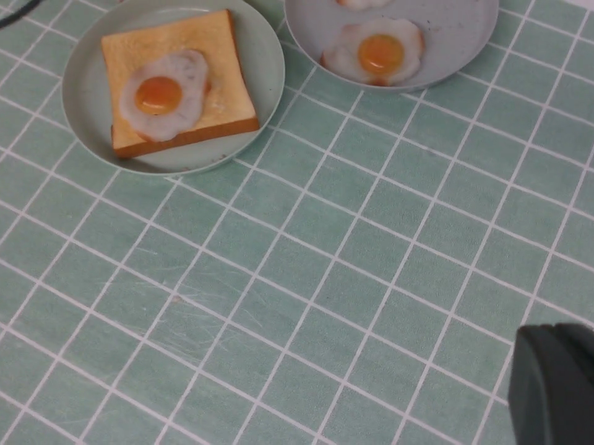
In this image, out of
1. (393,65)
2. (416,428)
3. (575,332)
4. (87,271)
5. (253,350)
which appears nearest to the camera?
(575,332)

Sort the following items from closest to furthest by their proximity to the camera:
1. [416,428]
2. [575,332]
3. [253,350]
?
[575,332] < [416,428] < [253,350]

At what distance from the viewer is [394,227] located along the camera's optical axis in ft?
1.43

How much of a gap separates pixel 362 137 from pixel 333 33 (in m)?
0.11

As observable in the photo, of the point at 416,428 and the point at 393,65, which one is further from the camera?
the point at 393,65

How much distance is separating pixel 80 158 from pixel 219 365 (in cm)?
21.4

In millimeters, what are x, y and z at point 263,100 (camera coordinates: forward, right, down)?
(487, -29, -105)

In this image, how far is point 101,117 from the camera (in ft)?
1.60

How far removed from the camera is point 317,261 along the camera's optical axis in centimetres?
43.1

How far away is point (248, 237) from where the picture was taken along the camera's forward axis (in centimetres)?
44.3

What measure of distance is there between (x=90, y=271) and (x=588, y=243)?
0.38m

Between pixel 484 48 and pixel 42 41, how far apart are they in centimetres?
40.1

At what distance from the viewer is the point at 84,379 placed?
1.351 ft

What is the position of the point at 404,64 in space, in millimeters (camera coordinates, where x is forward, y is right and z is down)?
(483, 93, -136)

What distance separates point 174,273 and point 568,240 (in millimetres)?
304

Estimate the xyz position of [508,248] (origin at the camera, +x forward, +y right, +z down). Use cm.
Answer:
(42.3, 16.2, 2.0)

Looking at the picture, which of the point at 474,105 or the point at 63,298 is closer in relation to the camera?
the point at 63,298

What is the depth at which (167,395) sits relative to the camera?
402 millimetres

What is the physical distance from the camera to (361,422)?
38.4 centimetres

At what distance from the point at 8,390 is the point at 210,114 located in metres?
0.25

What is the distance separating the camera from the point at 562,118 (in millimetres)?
462

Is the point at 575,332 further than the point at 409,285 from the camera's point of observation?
No

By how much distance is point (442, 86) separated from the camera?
1.583 feet
